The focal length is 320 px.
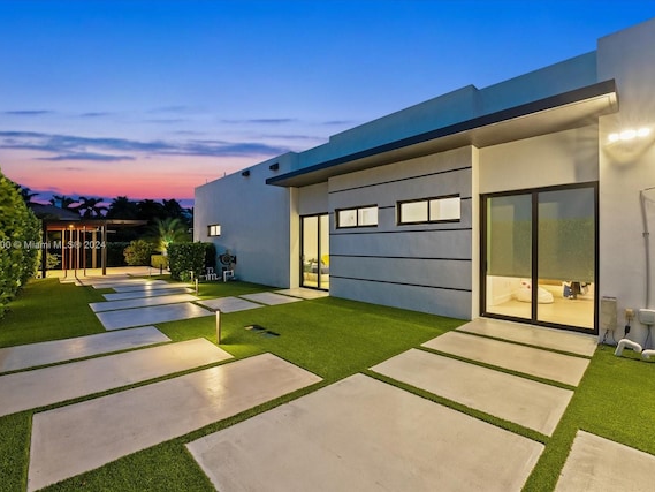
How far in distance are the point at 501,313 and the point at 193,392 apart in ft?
18.1

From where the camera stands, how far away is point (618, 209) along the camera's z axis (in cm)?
456

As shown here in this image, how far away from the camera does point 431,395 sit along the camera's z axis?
303 centimetres

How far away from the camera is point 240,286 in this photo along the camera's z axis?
10901mm

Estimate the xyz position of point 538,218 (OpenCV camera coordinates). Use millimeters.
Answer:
(3642, -480, 5464)

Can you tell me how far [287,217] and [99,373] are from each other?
294 inches

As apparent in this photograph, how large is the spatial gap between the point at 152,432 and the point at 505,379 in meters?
3.40

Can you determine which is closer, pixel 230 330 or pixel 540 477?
pixel 540 477

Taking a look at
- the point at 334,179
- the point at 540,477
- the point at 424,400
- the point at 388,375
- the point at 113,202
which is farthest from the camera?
the point at 113,202

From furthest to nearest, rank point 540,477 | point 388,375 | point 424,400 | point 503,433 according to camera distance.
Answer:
point 388,375 → point 424,400 → point 503,433 → point 540,477

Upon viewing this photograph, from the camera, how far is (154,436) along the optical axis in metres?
2.35

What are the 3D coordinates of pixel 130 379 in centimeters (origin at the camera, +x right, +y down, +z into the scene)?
(-209, 142, 335)

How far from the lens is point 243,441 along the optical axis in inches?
89.9

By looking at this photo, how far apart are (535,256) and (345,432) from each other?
4771mm

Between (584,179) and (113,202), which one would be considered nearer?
(584,179)

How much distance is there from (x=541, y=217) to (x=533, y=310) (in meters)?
1.64

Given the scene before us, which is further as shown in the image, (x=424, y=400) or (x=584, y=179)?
(x=584, y=179)

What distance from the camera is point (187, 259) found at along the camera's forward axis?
12.8m

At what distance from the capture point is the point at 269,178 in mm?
10683

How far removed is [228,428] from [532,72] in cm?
843

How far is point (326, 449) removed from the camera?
2.20 m

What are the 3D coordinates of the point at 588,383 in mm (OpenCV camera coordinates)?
(2745, 1438, 3322)

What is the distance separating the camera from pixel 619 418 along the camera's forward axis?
103 inches
